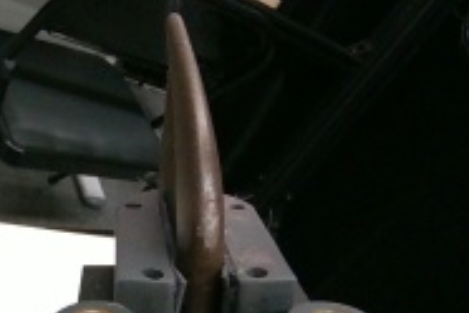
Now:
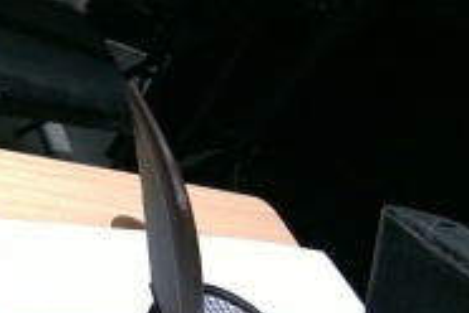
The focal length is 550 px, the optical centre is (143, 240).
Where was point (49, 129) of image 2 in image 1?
[80, 177]
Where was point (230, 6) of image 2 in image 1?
[255, 56]
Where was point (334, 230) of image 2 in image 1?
[371, 280]
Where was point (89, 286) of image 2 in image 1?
out of view
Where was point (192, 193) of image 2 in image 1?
hidden
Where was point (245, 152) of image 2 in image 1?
[279, 198]
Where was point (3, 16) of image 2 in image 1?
[31, 71]
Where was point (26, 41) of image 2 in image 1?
[53, 95]
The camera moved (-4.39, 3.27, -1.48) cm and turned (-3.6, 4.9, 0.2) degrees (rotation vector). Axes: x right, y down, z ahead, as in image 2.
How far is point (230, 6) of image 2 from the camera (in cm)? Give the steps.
Match in image 1: (255, 56)
Lens distortion: small
Without the rotation = (255, 56) rotated by (3.6, -4.9, -0.2) degrees = (208, 19)
Disparity in x = 208 - 230 = -22 px
Pixels from centre = 208 - 143 = 65 px
Depth = (focal length * move right - pixels from centre * move ahead) / disparity = (550 * (-4.39) - 65 * (-1.48)) / (-22) = (-2414.5 - (-96.2)) / (-22) = -2318.3 / (-22) = 105.4 cm
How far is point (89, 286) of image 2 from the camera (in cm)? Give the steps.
Match in image 1: out of view, so can't triangulate
Depth by eye ≈ 36.7 cm
